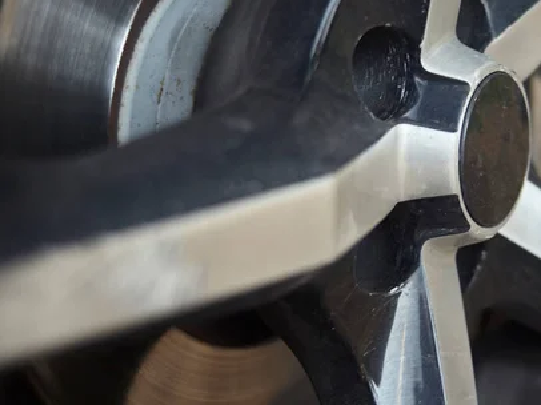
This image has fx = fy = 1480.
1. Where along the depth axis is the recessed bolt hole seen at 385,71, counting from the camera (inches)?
21.4 inches
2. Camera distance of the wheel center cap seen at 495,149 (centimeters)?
55.4 centimeters
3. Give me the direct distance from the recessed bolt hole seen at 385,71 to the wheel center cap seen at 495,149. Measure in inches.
2.0 inches
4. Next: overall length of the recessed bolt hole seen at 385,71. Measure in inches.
1.3 inches
